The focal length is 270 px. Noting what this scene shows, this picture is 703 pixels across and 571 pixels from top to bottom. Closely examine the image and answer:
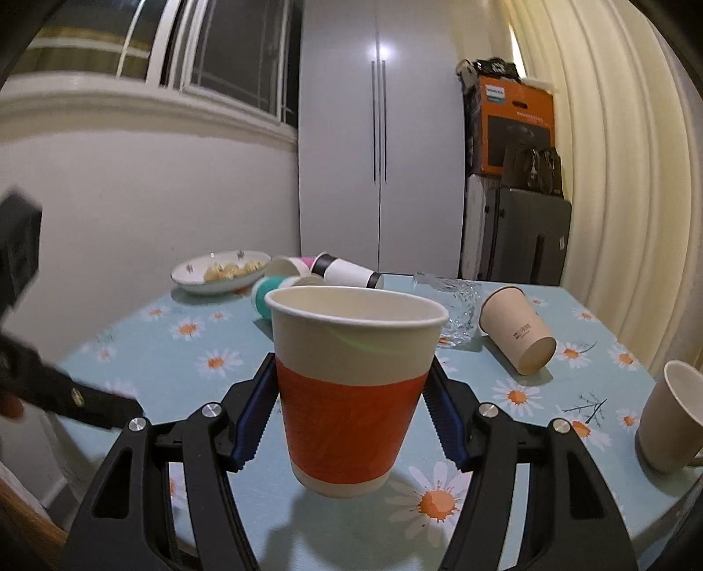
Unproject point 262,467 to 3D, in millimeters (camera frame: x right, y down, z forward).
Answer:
(-59, 120, 150)

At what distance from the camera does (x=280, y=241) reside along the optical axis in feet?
4.837

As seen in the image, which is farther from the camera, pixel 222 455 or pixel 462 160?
pixel 462 160

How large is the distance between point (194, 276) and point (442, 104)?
5.046 feet

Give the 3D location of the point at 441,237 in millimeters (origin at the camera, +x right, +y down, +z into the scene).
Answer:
(559, -323, 1522)

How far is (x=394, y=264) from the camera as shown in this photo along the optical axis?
1644mm

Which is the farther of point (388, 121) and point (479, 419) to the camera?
point (388, 121)

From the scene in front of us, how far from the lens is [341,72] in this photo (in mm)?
1238

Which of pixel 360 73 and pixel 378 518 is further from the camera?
pixel 360 73

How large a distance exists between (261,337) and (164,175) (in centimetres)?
68.6

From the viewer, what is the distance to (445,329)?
31.0cm

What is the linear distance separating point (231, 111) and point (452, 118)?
3.855ft

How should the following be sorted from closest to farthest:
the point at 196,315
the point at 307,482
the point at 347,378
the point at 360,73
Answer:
the point at 347,378 < the point at 307,482 < the point at 196,315 < the point at 360,73

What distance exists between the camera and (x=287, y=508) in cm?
12.2

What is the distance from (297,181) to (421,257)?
2.998 feet

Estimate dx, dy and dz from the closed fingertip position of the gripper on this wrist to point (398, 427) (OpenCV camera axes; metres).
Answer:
(0.019, 0.017, -0.033)

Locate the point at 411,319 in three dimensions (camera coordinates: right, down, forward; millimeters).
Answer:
(30, 13, 126)

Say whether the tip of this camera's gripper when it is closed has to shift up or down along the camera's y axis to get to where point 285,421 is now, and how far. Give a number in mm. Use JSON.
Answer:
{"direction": "down", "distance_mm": 19}

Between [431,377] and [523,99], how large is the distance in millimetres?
1505

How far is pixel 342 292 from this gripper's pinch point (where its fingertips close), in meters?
0.038

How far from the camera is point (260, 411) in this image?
88 mm

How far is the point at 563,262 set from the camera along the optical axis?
3.054ft

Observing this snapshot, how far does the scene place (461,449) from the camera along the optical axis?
6.4 centimetres

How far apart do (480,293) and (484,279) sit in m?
1.080

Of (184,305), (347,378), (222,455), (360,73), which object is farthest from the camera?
(360,73)

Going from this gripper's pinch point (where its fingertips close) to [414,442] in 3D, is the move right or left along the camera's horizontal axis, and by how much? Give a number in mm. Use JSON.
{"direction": "right", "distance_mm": 47}

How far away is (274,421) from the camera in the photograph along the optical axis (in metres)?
0.192
